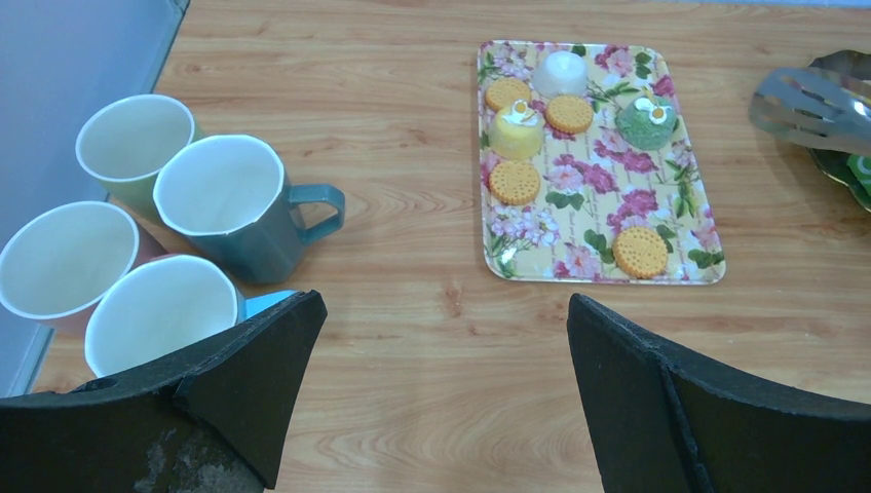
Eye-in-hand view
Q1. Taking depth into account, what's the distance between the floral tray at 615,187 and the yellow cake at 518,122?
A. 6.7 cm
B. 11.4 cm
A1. B. 11.4 cm

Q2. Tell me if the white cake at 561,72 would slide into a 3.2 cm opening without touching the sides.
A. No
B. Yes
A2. A. No

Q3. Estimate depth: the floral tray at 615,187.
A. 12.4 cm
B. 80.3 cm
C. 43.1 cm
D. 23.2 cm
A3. C. 43.1 cm

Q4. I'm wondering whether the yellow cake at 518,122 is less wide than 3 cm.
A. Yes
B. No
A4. B. No

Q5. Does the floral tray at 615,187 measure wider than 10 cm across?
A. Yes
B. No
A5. A. Yes

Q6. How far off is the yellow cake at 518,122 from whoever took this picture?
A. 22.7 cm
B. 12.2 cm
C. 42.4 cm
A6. C. 42.4 cm

